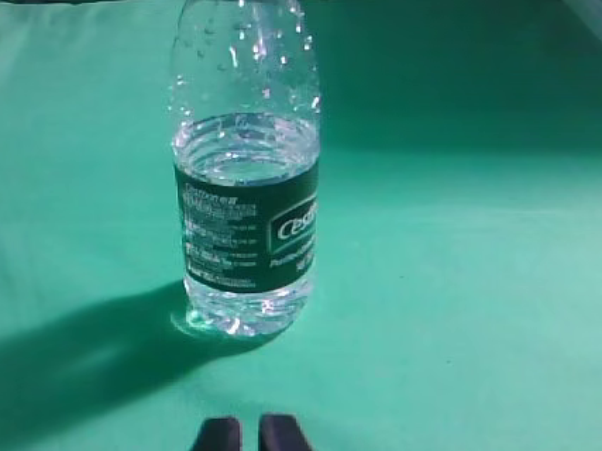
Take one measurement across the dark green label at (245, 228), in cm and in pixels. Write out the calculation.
True size ≈ 5.5 cm
Edge pixels: (183, 231), (313, 226)
Size in the image = √((313 − 183)² + (231 − 226)²) = 130 px
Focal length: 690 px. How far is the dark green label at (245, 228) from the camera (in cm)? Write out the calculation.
Depth = focal length × true size ÷ size in the image = 690 × 5.5 ÷ 130 = 29.2 cm
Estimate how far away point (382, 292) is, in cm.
34.5
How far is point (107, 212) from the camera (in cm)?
40.5
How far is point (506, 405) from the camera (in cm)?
28.9
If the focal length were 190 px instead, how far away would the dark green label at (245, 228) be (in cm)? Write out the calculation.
Depth = focal length × true size ÷ size in the image = 190 × 5.5 ÷ 130 = 8.0 cm
